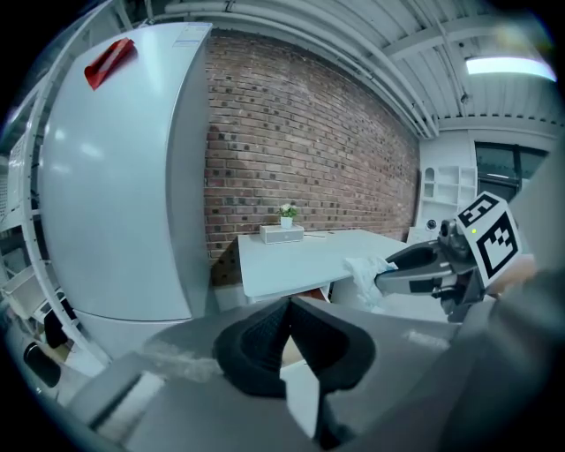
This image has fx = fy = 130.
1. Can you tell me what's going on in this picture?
A wide fisheye view from a gripper shows a room with a brick wall, a tall pale fridge-like cabinet, a white table with a small plant, and another gripper holding a crumpled white cloth or tissue.
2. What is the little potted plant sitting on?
It is sitting on a small, light-coloured box on the table.
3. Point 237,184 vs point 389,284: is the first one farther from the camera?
Yep
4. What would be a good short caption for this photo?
A gripper's fisheye view of a white table by a brick wall.
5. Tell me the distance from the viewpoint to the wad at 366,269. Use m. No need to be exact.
0.16
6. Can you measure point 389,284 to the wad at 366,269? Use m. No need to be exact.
0.04
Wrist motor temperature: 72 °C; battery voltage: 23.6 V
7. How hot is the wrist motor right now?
72 °C
